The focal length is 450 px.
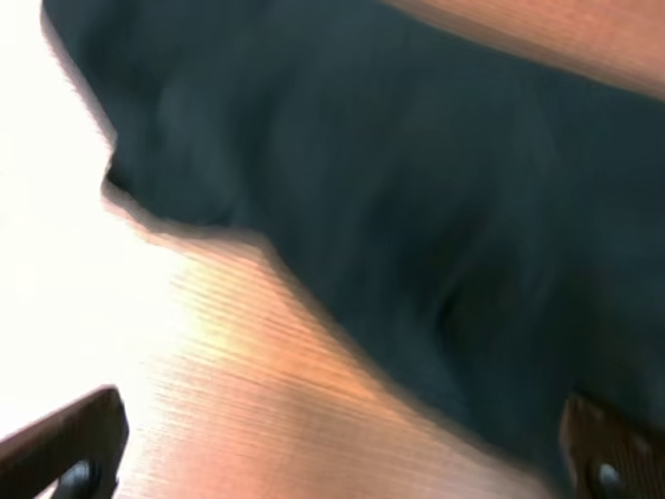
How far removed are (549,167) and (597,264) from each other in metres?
0.046

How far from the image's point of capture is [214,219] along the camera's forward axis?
6.81 inches

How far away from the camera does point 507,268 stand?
0.593 ft

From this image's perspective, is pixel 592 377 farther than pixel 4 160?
Yes

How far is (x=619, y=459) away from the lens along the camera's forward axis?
0.241 feet

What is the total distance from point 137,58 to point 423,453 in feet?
0.627

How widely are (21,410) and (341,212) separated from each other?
146 mm

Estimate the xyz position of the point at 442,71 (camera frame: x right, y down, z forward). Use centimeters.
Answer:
(4.3, -6.9, 17.2)

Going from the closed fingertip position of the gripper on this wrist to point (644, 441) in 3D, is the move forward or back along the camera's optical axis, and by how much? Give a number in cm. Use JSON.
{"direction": "back", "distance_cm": 2.7}

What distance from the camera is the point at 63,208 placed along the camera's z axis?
170mm

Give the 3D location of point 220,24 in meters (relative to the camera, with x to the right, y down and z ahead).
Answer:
(-0.041, -0.083, 0.167)

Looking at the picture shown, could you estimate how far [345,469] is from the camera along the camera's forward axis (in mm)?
185

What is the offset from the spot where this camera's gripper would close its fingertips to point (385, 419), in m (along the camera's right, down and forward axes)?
(0.020, 0.036, 0.089)

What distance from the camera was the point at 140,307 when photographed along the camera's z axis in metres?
0.175

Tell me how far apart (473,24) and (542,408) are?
0.522ft

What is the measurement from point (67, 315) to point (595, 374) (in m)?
0.216

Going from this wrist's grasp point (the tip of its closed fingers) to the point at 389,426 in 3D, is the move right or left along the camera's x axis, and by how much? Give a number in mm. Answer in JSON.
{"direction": "right", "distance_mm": 22}

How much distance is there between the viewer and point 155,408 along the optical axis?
7.03 inches

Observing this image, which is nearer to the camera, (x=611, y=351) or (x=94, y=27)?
(x=94, y=27)

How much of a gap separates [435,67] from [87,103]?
0.131 meters

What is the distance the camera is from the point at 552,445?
0.617ft

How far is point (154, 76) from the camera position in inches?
6.58

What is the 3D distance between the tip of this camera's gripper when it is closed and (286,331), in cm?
8.6

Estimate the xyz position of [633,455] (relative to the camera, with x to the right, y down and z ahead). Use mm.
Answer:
(48, 33, 70)
